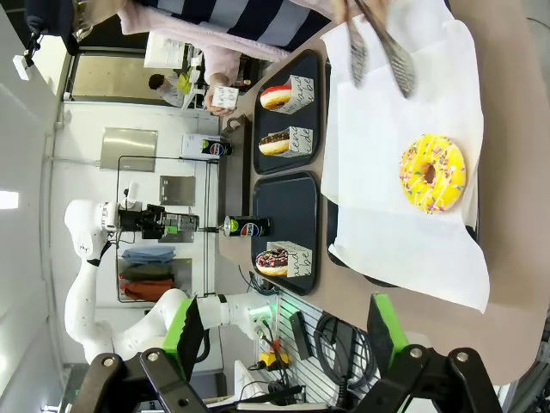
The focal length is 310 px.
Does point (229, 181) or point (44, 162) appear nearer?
point (229, 181)

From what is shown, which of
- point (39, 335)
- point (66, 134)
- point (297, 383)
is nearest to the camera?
point (297, 383)

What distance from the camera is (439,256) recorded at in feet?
1.130

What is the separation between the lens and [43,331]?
2.859 m

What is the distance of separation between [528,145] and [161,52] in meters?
2.843

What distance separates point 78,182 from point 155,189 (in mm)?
1079

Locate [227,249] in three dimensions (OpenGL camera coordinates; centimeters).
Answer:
(-18.2, -13.7, -115.5)

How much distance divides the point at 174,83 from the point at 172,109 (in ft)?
2.909

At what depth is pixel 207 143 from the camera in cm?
105.6

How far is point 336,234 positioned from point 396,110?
0.777ft

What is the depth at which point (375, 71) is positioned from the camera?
1.467 ft

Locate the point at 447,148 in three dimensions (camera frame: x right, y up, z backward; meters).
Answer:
(0.197, 0.074, -0.315)

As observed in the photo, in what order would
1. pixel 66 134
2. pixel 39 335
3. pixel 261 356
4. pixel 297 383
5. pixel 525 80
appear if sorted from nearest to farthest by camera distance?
pixel 525 80 < pixel 297 383 < pixel 261 356 < pixel 39 335 < pixel 66 134

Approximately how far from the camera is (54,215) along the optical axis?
3.354 m

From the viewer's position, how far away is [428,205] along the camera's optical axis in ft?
1.090

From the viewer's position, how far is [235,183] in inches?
42.20

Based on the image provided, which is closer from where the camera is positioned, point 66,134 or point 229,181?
point 229,181

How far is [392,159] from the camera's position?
0.420m

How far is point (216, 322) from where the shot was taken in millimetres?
1027

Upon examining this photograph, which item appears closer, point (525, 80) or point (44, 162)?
point (525, 80)

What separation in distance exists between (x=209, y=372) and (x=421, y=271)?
4246mm

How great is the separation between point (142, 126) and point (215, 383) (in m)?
3.645

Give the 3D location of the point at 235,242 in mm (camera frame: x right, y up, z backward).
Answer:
(-139, -103, -1077)
